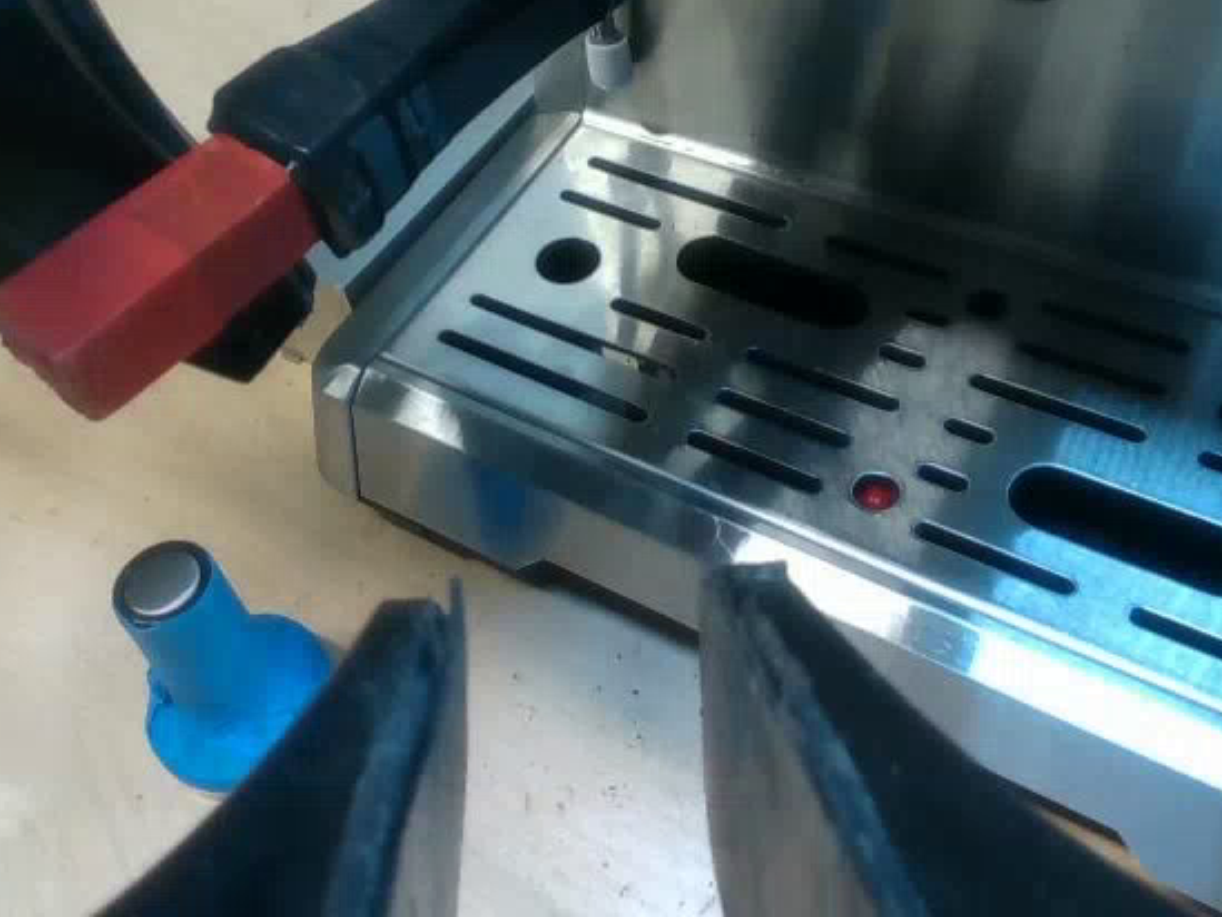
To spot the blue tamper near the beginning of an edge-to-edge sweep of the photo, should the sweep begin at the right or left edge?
left

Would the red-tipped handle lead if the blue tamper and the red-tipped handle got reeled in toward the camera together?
yes

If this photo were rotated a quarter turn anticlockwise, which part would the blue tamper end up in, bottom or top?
bottom

